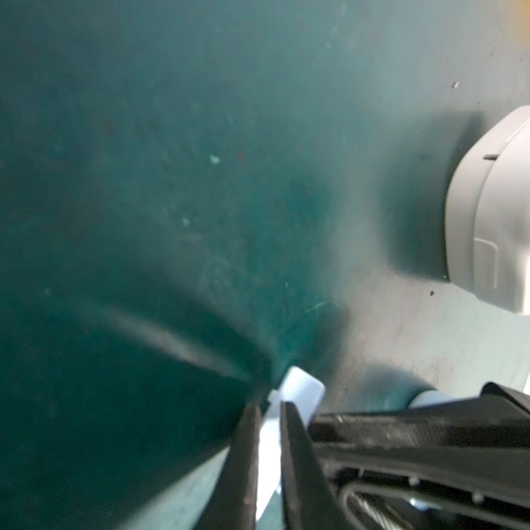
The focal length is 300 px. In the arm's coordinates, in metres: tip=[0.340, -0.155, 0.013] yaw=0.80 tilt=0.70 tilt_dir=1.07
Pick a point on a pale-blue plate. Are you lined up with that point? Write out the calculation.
Pale-blue plate: pixel (300, 389)
Where the gripper would land, going straight down: (270, 425)
Offset right in the image ≈ 0.011 m
Offset up in the image ≈ 0.009 m
Image right, in the arm's axes = (cos(yaw), sin(yaw)) = (cos(0.80), sin(0.80)) = (0.697, 0.717)
Image up, in the arm's axes = (-sin(yaw), cos(yaw)) = (-0.717, 0.697)
Move = offset right × image right + offset up × image up = 0.011 × (0.697, 0.717) + 0.009 × (-0.717, 0.697) = (0.001, 0.014) m
Target = tip + move = (0.340, -0.155) + (0.001, 0.014) = (0.341, -0.141) m
Length of the move = √(0.001² + 0.014²) = 0.014 m
Lined up (within 0.02 m)? 0.014 < 0.02, so yes
